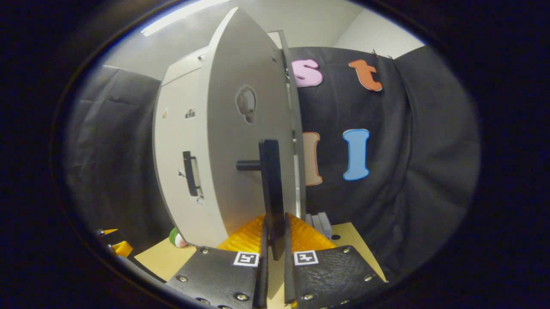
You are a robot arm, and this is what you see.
camera range to the spot at pixel <322, 171> (m):
0.659
depth to the spot at pixel <372, 219> (m):
0.642
the spot at pixel <380, 159> depth estimate (m):
0.576
range the spot at pixel <311, 205> to the spot at pixel <310, 133> (m):
0.434
